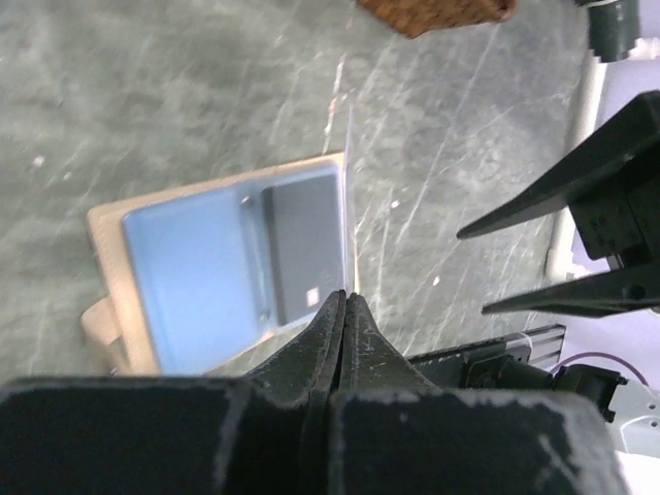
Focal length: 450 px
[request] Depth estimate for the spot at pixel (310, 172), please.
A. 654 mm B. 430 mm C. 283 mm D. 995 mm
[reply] C.
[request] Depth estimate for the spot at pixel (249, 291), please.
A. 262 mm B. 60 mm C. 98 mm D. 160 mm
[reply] A.
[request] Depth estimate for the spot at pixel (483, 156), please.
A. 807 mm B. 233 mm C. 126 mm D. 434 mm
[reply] D.
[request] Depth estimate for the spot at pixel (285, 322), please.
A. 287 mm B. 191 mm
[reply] A.
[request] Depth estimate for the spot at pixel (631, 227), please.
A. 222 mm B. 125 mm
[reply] A.
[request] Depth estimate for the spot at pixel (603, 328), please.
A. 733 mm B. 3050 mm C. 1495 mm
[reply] A.
